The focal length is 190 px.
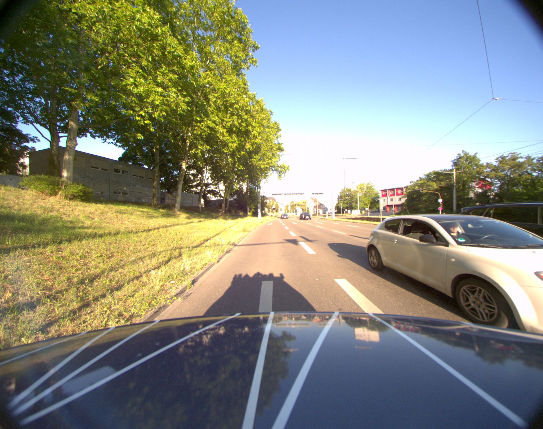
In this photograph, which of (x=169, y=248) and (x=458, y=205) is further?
(x=458, y=205)

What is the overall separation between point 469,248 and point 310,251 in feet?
16.8

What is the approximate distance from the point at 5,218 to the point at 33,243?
2.51 metres

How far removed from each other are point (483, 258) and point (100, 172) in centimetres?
3313

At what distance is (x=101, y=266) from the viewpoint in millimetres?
5104

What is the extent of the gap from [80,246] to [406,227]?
894 centimetres

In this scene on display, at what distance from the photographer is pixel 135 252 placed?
6786mm

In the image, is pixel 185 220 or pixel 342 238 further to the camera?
pixel 185 220

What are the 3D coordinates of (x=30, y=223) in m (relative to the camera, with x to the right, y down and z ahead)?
(-8.10, 0.23, 6.38)

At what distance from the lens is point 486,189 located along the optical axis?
38.8 m

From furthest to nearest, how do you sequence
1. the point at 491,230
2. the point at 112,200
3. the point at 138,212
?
1. the point at 112,200
2. the point at 138,212
3. the point at 491,230

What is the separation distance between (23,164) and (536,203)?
223ft

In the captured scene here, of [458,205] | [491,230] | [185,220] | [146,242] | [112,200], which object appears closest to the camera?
[491,230]

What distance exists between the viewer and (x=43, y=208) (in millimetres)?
8460

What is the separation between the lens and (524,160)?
37004 mm

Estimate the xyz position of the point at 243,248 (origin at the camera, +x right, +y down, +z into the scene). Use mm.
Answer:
(-1436, 1588, 9467)

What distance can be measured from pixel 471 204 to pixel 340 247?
162ft

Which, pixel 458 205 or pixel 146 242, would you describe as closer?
pixel 146 242

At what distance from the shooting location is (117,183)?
25893mm

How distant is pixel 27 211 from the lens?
750 cm

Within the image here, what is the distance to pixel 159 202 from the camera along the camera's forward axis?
31886 mm

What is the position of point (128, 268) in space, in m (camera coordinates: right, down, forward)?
(-4.03, 1.44, 5.33)

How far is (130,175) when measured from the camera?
2750cm
